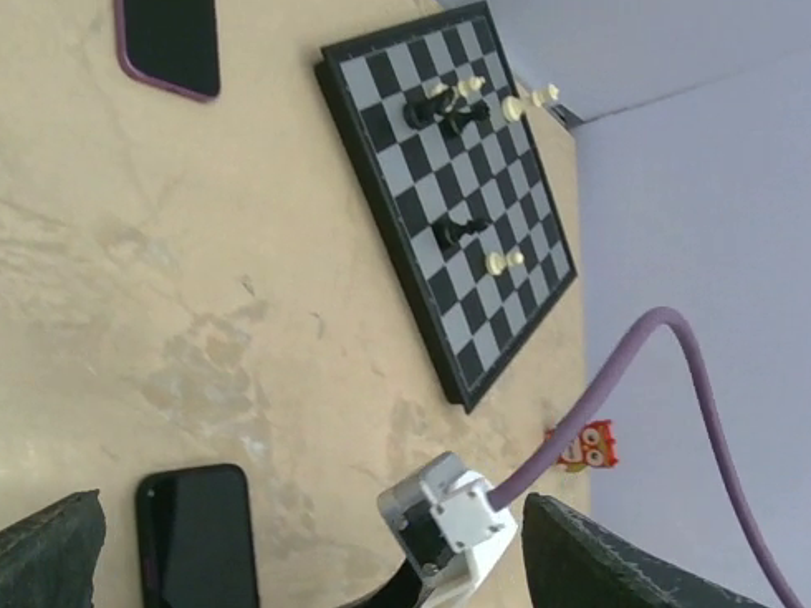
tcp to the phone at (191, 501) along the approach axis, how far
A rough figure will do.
14 cm

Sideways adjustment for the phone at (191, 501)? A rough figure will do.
8 cm to the left

